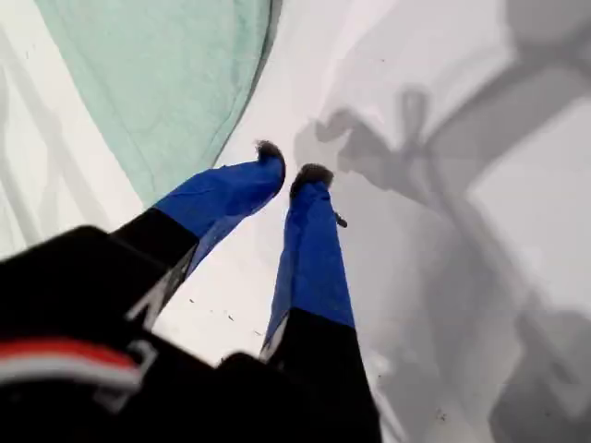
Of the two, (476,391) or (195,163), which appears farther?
(195,163)

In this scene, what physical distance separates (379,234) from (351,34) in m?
0.070

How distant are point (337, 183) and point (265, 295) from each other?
83 millimetres

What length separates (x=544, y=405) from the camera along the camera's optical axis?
14.5cm

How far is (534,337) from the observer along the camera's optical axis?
14.0 cm

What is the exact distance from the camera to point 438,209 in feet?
0.487

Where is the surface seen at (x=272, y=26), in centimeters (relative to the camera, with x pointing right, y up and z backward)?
(-0.7, 7.2, -16.8)

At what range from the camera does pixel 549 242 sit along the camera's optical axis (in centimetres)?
12.7

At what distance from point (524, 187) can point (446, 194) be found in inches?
0.92

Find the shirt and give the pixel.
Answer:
[167,83]

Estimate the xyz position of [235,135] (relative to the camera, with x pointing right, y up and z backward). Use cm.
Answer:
(-2.6, 3.9, -20.4)

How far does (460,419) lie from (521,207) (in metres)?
0.088

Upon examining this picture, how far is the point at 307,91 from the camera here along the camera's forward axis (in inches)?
6.64

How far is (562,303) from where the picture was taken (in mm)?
130

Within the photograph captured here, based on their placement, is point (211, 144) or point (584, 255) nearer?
point (584, 255)

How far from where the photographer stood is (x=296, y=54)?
6.53 inches

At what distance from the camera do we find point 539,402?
0.477 feet
